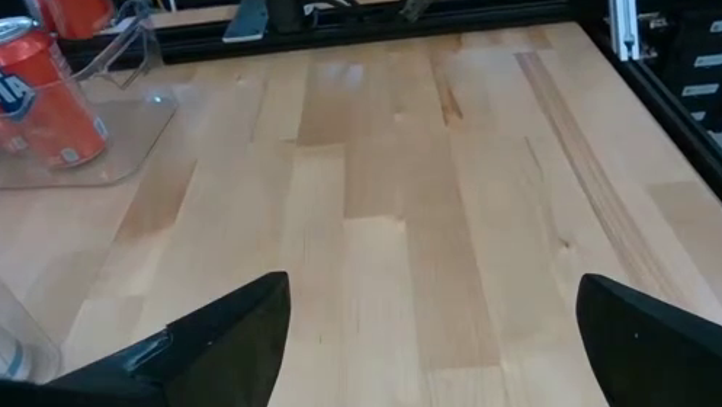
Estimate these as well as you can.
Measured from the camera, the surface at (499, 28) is 58.2 centimetres away.
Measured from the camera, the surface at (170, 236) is 38.2 centimetres away.
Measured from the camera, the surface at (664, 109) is 42.4 centimetres away.
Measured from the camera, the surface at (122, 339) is 31.5 centimetres away.
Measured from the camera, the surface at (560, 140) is 41.1 centimetres away.
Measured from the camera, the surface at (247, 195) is 40.7 centimetres away.
